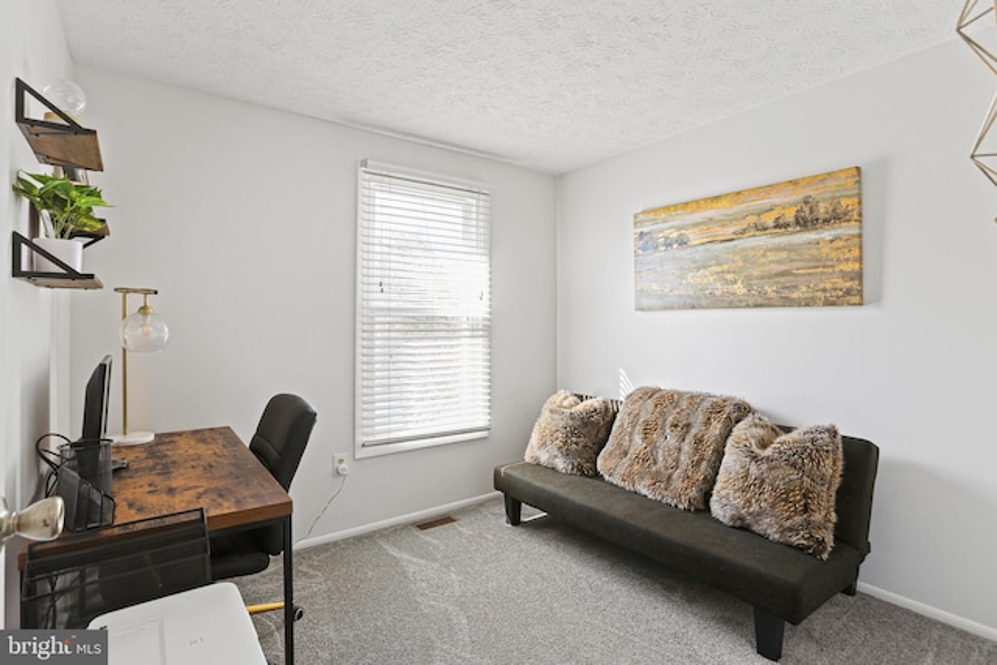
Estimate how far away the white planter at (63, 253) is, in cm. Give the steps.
Endpoints: (33, 255), (83, 256)
True size ≈ 14.4 cm
Apparent size = √((83 - 33)² + (256 - 255)²) = 50 px
Focal length ≈ 520 px
Distance = focal length · true size / apparent size = 520 · 14.4 / 50 = 149.8 cm
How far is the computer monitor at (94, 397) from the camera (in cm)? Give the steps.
Endpoints: (103, 357), (96, 440)
True size ≈ 25.8 cm
Apparent size = √((103 - 96)² + (440 - 357)²) = 83 px
Distance = focal length · true size / apparent size = 520 · 25.8 / 83 = 161.6 cm
